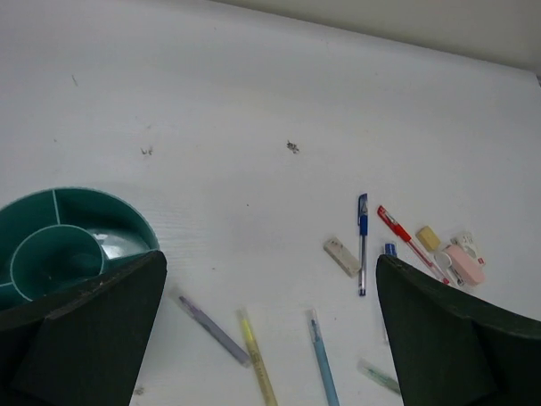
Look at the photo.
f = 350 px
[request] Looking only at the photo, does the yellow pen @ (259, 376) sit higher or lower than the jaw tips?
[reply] In the photo, the yellow pen @ (259, 376) appears lower than the jaw tips.
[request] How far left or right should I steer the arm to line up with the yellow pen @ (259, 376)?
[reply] That's 19 mm left.
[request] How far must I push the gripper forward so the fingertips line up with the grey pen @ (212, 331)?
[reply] That'd be 66 mm.
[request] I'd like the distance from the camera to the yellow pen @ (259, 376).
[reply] That's 384 mm.
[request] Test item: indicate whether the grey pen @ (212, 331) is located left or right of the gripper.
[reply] Left, judging by the image.
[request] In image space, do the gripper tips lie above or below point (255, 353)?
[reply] The gripper tips appear above point (255, 353) in the image.
